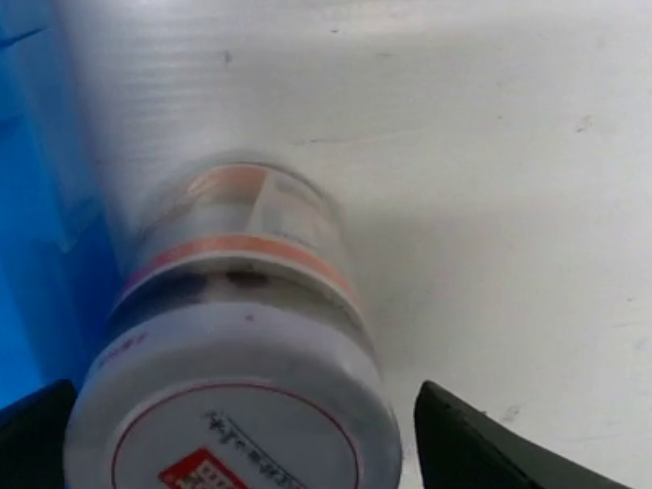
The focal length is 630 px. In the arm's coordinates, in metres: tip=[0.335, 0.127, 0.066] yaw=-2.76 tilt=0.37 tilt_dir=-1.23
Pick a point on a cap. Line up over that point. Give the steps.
Cap: at (233, 455)
Where the gripper would land: (244, 394)
Offset right in the picture ≈ -0.001 m
Offset up in the picture ≈ 0.013 m (measured in the arm's xy plane; from this camera angle, the point appears below the landing spot)
Picture right, in the arm's axes = (cos(yaw), sin(yaw)) = (cos(-2.76), sin(-2.76)) = (-0.928, -0.372)
Picture up, in the arm's axes = (-sin(yaw), cos(yaw)) = (0.372, -0.928)
Move = offset right × picture right + offset up × picture up = -0.001 × (-0.928, -0.372) + 0.013 × (0.372, -0.928) = (0.006, -0.012) m
New position = tip + move = (0.335, 0.127) + (0.006, -0.012) = (0.341, 0.115) m
Distance to move = √(0.006² + (-0.012)²) = 0.013 m
Lined up before the move (within 0.02 m)? 0.013 < 0.02, so yes
